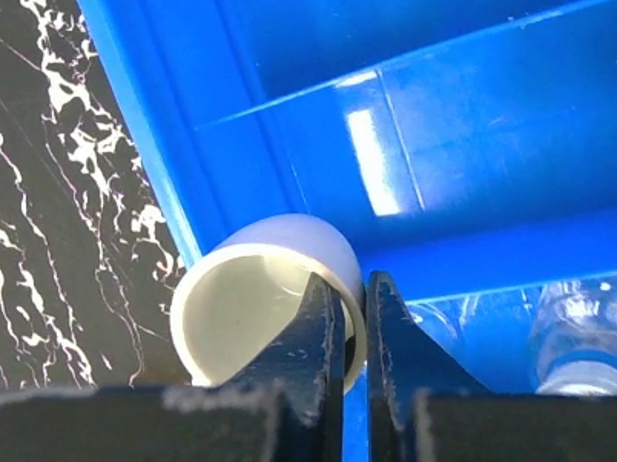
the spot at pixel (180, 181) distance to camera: 21.9 centimeters
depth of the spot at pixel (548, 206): 23.9 centimeters
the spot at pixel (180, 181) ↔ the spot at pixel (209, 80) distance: 5.0 centimeters
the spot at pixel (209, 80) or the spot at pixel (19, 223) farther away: the spot at pixel (19, 223)
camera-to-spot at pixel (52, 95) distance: 33.7 centimeters
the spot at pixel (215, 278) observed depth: 14.2 centimeters
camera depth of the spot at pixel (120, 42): 20.3 centimeters
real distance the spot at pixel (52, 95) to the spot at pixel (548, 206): 26.5 centimeters
